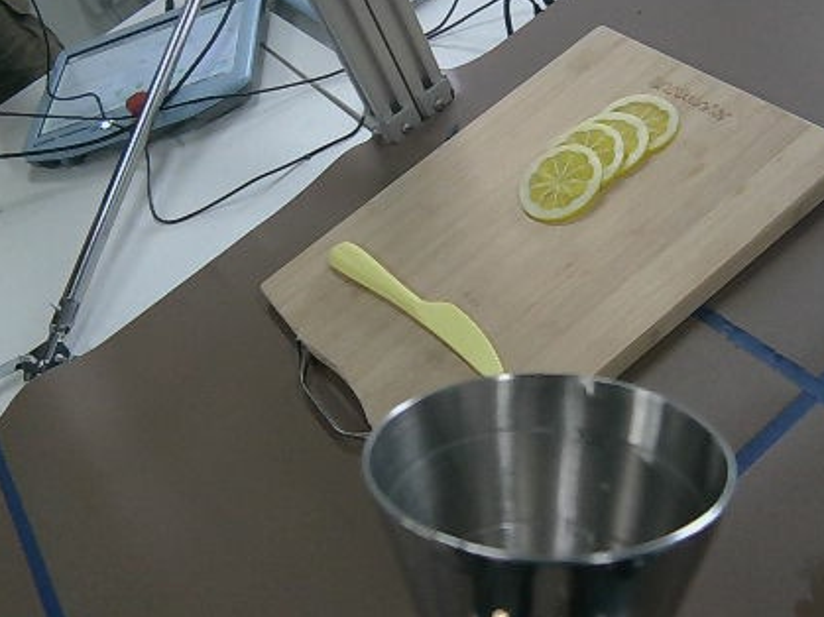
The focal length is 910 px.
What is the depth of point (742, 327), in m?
0.515
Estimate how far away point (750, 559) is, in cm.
43.3
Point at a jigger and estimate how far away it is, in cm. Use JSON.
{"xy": [553, 504], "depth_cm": 20.3}
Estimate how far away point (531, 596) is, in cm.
15.6
